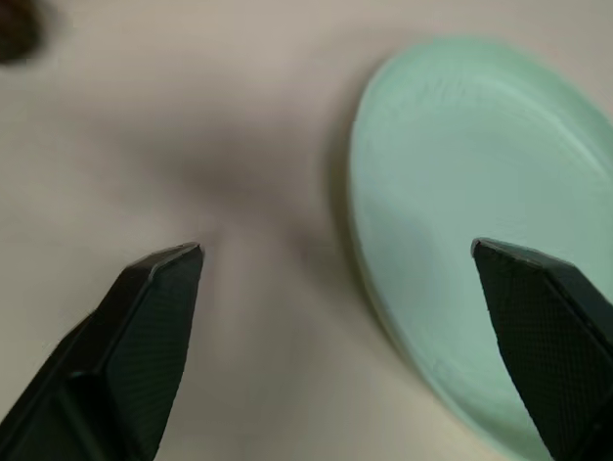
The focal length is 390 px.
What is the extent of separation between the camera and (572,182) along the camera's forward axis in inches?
8.87

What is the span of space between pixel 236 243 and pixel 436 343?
0.09m

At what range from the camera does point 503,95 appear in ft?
0.71

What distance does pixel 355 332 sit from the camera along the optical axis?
0.14m

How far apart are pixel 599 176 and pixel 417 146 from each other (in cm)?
13.1

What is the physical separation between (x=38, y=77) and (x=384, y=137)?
0.14 meters

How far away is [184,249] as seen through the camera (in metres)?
0.09

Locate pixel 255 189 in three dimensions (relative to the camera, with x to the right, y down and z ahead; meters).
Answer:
(-0.020, -0.016, 0.151)

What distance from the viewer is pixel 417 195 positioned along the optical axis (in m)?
0.17

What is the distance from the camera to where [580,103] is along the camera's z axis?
23.1 cm

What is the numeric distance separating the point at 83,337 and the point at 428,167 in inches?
6.29

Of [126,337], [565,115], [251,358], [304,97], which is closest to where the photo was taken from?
[126,337]

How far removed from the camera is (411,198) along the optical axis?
0.557 feet

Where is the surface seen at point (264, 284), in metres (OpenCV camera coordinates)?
(-0.015, 0.020, 0.140)

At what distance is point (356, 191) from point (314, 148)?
28mm

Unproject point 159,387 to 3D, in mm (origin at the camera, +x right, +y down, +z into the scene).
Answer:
(-28, 30, 72)

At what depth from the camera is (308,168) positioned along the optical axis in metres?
0.16

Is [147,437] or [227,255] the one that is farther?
[227,255]

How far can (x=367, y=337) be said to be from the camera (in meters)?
0.14

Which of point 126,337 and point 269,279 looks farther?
point 269,279

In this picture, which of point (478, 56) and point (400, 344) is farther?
point (478, 56)

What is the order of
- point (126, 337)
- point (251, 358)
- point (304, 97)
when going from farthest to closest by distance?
1. point (304, 97)
2. point (251, 358)
3. point (126, 337)
